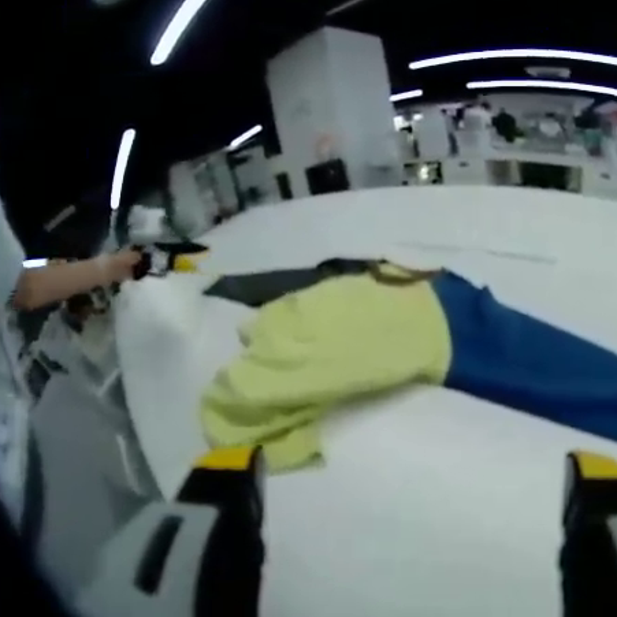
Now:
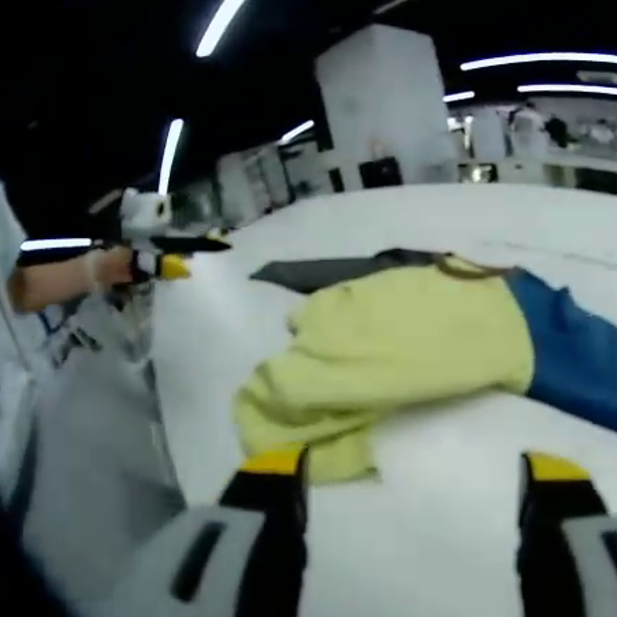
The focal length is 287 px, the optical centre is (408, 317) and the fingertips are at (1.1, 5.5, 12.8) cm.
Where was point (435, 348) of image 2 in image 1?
[367, 349]
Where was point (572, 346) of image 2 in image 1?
[490, 339]
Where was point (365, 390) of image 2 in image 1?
[309, 389]
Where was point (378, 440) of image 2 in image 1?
[322, 431]
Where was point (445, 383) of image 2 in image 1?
[376, 379]
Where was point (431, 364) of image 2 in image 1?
[363, 363]
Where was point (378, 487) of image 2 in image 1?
[323, 471]
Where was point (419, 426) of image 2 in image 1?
[356, 417]
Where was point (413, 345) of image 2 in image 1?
[349, 348]
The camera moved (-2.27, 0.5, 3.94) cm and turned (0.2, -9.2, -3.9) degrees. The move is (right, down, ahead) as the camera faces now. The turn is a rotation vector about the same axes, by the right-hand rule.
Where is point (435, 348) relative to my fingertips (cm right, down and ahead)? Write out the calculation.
In image 1: (367, 349)
Lens distortion: small
Without the rotation = (367, 349) rotated by (-0.2, 9.2, 3.9) degrees = (411, 348)
Parallax in x = 411 - 435 = -24 px
Pixels from centre = 411 - 408 = 3 px
Depth = (focal length * move right - pixels from centre * move ahead) / parallax = (287 * (-2.27) - 3 * 3.94) / (-24) = (-651.49 - 11.82) / (-24) = -663.31 / (-24) = 27.6 cm
Right of the camera = (x - centre x) * depth / focal length = (435 - 408) * 27.6 / 287 = 2.6 cm
Down from the camera = (y - centre y) * depth / focal length = (348 - 317) * 27.6 / 287 = 3.0 cm
From the fingertips = (right, down, depth) - fingertips = (2.6, 3.0, 27.6) - (1.1, 5.5, 12.8) = (1.5, -2.5, 14.8) cm
Is that point where the fingertips would close? no
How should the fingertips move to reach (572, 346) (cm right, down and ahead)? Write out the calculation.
In image 1: (490, 339)
Lens distortion: too large to triangulate
Estimated depth: about 24.3 cm
Right of the camera: about 15.8 cm
Down from the camera: about 2.8 cm
From the fingertips = (right, down, depth) - fingertips = (15.8, 2.8, 24.3) - (1.1, 5.5, 12.8) = (14.7, -2.7, 11.5) cm
Is that point where the fingertips would close? no
